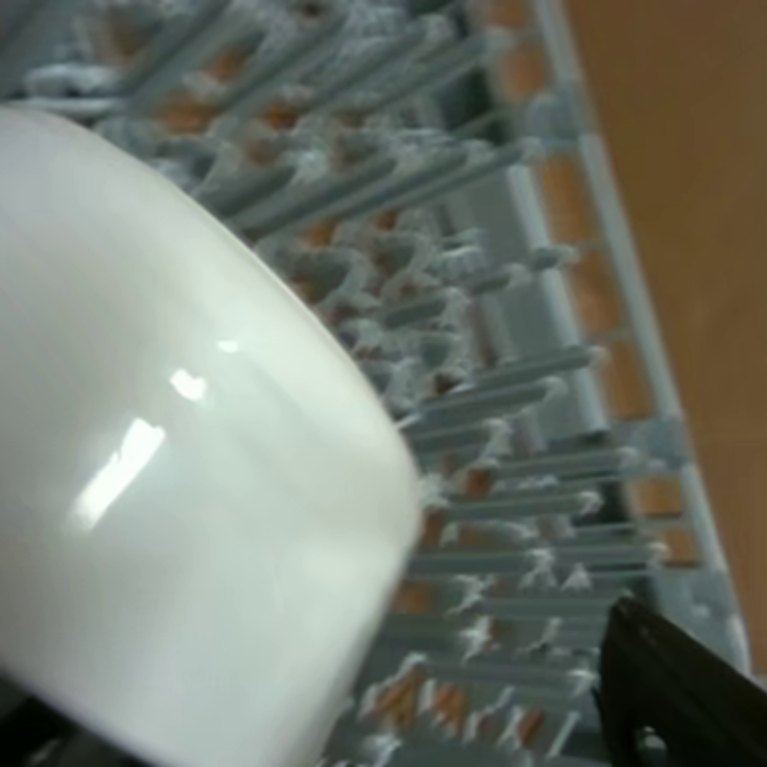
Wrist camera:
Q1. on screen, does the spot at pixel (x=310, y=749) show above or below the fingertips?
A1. below

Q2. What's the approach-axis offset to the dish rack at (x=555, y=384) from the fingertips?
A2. approximately 285 mm

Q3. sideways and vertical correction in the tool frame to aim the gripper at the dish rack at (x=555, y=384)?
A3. right by 85 mm / down by 94 mm

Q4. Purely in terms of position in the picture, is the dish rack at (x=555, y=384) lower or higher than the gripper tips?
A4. higher

